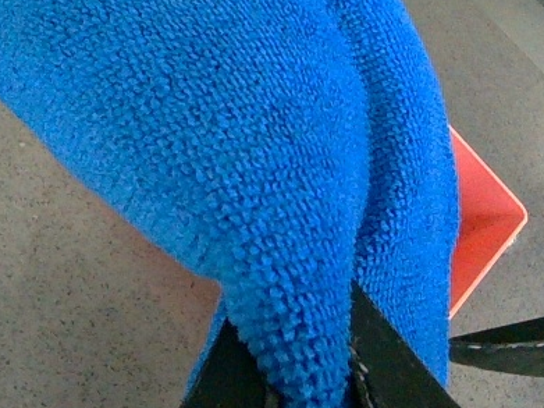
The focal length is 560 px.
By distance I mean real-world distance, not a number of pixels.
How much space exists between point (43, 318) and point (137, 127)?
13.13 inches

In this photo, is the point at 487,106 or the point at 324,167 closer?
the point at 324,167

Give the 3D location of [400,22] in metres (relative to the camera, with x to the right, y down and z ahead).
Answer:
(0.032, -0.046, 0.139)

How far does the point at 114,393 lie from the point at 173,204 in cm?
33.4

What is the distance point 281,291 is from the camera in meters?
0.072

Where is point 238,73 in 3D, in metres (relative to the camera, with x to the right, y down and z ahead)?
(-0.006, -0.022, 0.093)

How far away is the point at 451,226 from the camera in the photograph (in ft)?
0.448

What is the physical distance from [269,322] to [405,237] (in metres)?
0.053

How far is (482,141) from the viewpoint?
0.772 metres

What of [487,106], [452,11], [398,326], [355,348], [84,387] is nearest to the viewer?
[355,348]

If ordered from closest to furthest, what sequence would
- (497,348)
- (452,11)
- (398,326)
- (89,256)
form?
(398,326) < (497,348) < (89,256) < (452,11)

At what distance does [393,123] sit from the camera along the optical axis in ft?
0.405

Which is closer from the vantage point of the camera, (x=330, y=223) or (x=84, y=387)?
(x=330, y=223)

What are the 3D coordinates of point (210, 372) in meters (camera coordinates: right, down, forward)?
(-0.008, 0.021, 0.070)

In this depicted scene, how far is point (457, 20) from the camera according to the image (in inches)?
37.78

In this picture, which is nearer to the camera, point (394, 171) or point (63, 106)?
point (63, 106)

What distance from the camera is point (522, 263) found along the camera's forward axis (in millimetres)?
663

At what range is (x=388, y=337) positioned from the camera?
0.077m

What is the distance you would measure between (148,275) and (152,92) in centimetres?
35.8

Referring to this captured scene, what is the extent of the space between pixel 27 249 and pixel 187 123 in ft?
1.157

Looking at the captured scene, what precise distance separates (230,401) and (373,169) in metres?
0.064

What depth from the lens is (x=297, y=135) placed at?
0.088 meters

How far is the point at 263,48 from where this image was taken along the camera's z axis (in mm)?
100
